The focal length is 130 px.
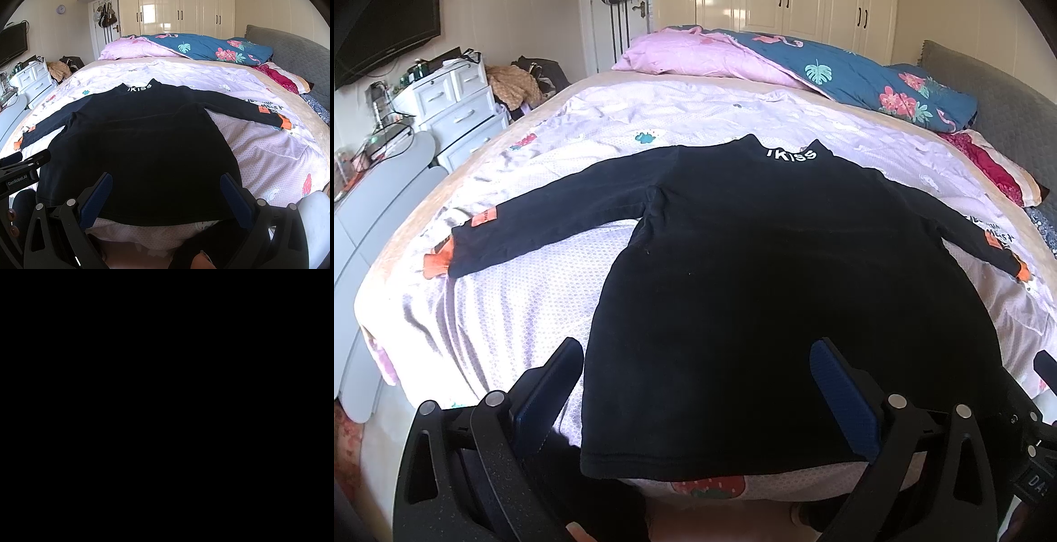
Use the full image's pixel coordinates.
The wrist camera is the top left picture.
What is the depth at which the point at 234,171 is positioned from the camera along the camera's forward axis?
19.4cm

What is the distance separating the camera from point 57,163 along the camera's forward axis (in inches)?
8.70

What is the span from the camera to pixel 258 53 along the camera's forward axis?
2.934 feet

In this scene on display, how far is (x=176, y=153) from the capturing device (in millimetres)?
237

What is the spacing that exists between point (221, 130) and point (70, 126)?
40.3 cm

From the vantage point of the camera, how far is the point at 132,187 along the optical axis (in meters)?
0.195

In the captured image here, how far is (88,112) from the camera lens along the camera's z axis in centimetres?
36.0

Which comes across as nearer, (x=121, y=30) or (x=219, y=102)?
(x=219, y=102)

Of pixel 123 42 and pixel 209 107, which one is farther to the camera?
pixel 123 42

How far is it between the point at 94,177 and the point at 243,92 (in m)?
0.560

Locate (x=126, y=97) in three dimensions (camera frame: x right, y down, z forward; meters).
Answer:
(-0.131, -0.127, 0.421)

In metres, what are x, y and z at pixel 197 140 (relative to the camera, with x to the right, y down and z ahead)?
(0.064, 0.011, 0.254)

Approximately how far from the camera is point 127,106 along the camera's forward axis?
370 millimetres

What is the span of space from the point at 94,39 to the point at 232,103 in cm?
375.3

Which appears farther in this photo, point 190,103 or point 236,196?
point 190,103

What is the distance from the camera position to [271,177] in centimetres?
18.2

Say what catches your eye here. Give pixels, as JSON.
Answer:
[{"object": "grey headboard", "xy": [296, 60]}]

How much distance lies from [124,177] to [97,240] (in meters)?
0.129
